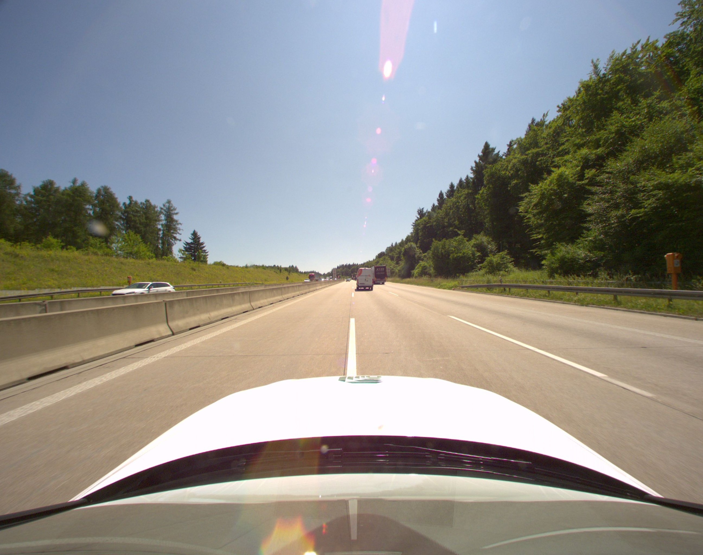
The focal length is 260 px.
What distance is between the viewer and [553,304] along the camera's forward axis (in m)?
12.9

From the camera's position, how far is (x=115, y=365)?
483cm

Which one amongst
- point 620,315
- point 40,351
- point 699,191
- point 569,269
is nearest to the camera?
point 40,351

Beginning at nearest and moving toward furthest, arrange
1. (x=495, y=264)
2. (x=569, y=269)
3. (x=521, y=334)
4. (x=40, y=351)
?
(x=40, y=351), (x=521, y=334), (x=569, y=269), (x=495, y=264)

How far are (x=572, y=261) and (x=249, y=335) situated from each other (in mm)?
21499

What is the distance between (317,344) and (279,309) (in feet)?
26.3

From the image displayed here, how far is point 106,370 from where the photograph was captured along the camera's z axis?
4548 millimetres

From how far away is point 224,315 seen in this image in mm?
10606

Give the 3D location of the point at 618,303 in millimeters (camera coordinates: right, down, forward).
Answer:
(11205, 1146, 11245)

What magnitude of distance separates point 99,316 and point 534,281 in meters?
24.0

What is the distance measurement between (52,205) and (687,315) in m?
89.9

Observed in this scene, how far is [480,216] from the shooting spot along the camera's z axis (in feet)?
241

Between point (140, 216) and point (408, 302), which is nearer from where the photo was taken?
point (408, 302)

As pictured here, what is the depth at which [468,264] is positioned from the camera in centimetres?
3724

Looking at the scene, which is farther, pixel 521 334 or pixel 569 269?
pixel 569 269

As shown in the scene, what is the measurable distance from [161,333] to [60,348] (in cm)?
234

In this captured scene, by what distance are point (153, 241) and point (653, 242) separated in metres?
100

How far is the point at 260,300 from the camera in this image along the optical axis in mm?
14978

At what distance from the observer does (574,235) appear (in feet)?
75.0

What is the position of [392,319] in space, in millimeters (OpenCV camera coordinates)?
(1287, 1531, 9460)

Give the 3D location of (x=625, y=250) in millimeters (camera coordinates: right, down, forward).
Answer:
(15709, -1455, 15373)

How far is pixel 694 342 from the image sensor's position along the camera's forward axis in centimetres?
556

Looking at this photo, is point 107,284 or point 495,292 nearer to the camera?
point 495,292
